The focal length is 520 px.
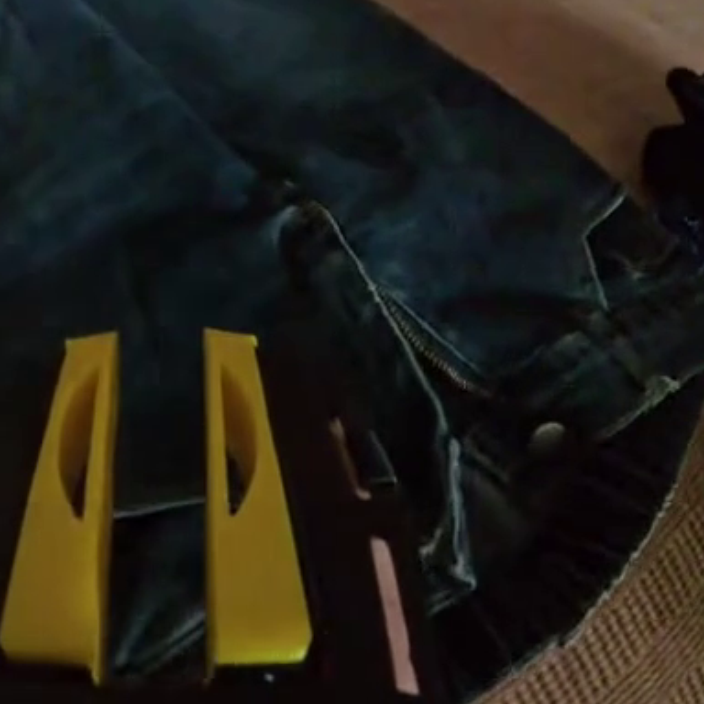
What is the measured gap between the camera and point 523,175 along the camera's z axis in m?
0.37

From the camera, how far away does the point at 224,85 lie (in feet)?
1.27

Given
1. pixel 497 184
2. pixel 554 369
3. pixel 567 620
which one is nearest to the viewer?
pixel 567 620

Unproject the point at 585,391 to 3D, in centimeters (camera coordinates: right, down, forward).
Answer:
(12.8, 2.1, 27.8)

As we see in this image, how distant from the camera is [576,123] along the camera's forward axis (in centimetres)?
45.6

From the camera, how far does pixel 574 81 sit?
49.3 centimetres

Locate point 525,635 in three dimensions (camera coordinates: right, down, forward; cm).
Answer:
(8.7, 12.5, 22.2)

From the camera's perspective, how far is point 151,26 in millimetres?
427

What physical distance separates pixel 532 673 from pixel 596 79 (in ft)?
1.76

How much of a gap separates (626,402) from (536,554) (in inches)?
3.67

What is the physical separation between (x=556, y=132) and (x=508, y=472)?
28.7cm

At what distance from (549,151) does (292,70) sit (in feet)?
0.72

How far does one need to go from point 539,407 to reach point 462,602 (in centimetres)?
10.5

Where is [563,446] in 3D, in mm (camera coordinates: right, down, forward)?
(113, 47, 270)

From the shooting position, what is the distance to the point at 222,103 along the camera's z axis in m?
0.37

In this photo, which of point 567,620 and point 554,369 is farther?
point 554,369

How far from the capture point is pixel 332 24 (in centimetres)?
46.4

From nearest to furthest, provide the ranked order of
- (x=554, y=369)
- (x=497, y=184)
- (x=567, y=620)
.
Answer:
(x=567, y=620) → (x=554, y=369) → (x=497, y=184)

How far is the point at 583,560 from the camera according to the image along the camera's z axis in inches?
9.50

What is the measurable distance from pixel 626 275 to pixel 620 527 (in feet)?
0.51

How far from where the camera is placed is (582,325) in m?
0.30

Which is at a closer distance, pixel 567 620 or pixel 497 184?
pixel 567 620
